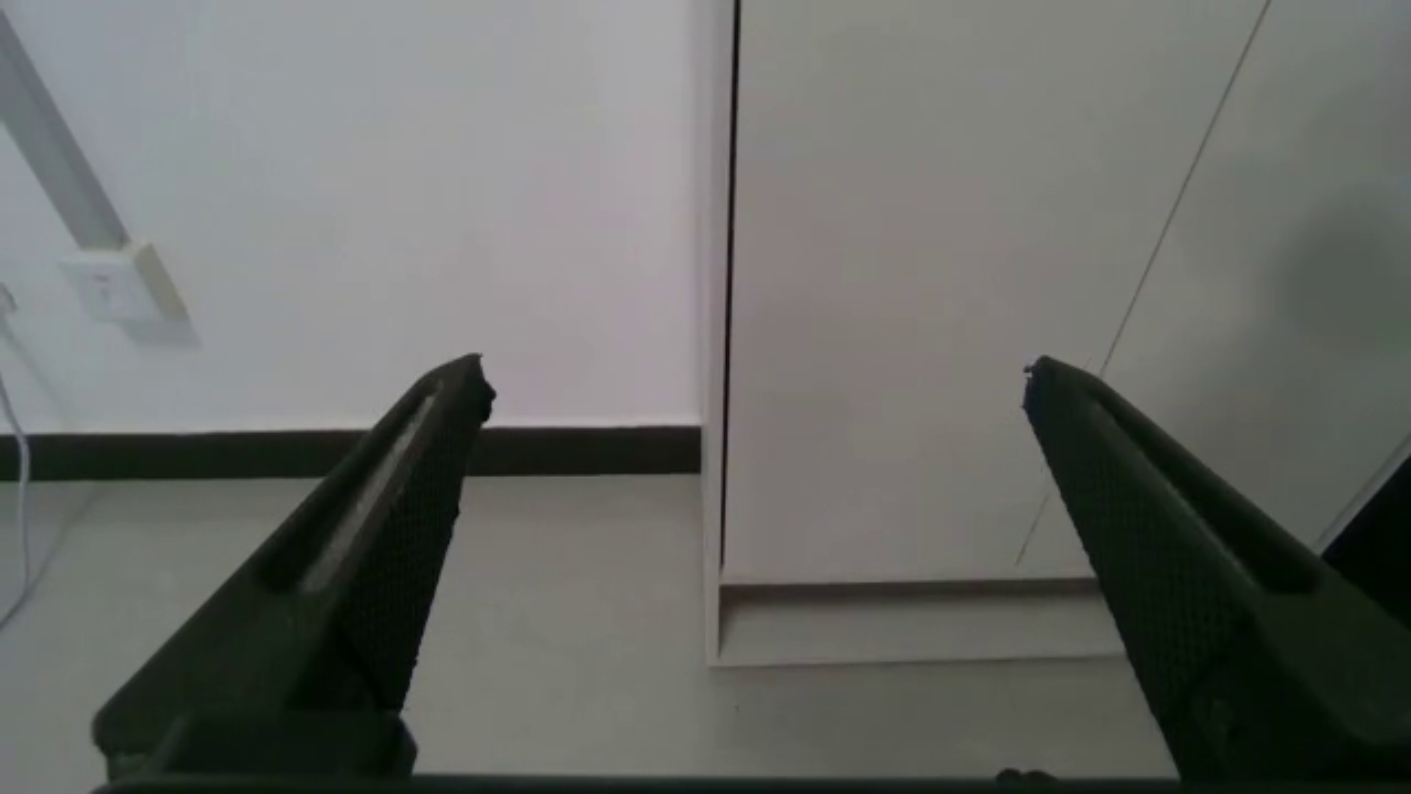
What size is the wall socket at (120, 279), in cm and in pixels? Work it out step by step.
Real size ≈ 6.2 cm
Opposite edges: (116, 249), (127, 321)
Size in the image = sqrt((127 - 116)^2 + (321 - 249)^2) = 73 px
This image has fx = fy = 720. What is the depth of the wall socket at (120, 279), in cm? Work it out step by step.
Distance = focal length * real size / size in the image = 720 * 6.2 / 73 = 61.2 cm
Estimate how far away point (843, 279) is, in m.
0.371
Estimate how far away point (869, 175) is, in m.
0.338
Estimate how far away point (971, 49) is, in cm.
30.6
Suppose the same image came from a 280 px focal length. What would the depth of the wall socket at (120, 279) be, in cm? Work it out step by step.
Distance = focal length * real size / size in the image = 280 * 6.2 / 73 = 23.8 cm
